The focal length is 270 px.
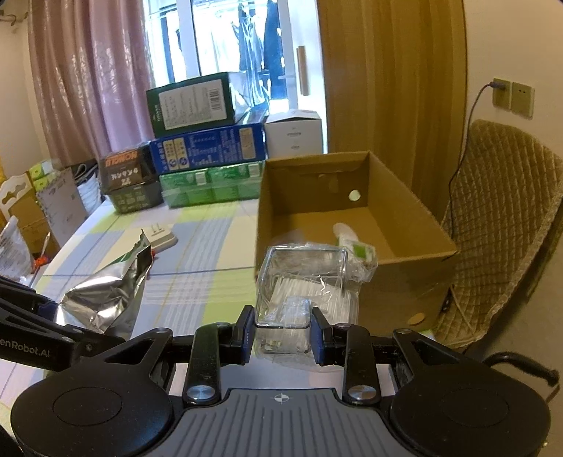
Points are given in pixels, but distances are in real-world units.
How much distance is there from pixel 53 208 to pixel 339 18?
4.685ft

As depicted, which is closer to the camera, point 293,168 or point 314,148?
point 293,168

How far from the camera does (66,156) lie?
1510 millimetres

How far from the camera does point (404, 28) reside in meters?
0.597

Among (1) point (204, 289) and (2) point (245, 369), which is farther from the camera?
(1) point (204, 289)

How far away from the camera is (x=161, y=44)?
1.339 m

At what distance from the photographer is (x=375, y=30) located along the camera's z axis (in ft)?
1.990

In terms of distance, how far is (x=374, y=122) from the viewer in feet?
2.492

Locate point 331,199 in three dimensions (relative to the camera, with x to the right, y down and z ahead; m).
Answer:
(0.103, -0.061, 0.566)

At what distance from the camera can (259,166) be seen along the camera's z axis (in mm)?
624

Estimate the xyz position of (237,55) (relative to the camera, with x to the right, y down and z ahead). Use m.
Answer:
(-0.338, -1.354, 1.823)

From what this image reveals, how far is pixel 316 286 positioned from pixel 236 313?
10.05 inches

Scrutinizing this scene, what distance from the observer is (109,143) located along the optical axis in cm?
146.8

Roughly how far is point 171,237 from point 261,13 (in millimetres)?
2214

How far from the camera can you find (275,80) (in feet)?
6.325

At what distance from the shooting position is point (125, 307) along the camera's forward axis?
6.53 inches

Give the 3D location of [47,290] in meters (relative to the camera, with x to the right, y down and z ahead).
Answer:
(-0.531, 0.129, 0.446)

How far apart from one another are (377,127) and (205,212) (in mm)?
560

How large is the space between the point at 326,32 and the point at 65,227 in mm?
1430

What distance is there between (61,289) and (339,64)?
0.895m

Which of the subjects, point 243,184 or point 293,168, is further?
point 243,184

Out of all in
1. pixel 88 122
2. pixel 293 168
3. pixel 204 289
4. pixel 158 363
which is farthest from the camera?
pixel 88 122

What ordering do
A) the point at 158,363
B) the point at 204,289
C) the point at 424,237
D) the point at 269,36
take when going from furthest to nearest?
the point at 269,36 → the point at 204,289 → the point at 424,237 → the point at 158,363
